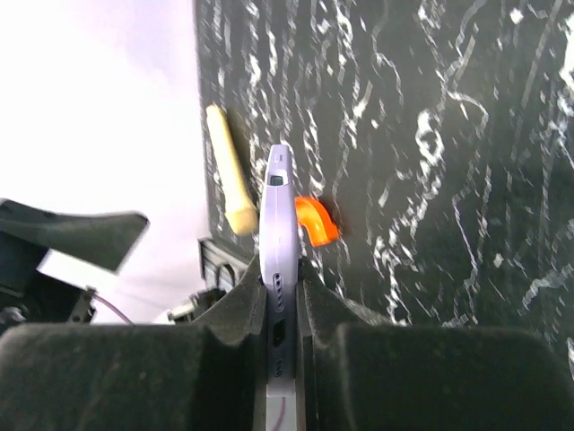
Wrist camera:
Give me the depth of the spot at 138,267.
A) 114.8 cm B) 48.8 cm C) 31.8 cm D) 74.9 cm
D
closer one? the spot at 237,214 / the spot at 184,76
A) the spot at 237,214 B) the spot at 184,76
A
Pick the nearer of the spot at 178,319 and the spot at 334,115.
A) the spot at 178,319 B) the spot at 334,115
B
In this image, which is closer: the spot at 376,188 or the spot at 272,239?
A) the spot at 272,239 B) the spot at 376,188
A
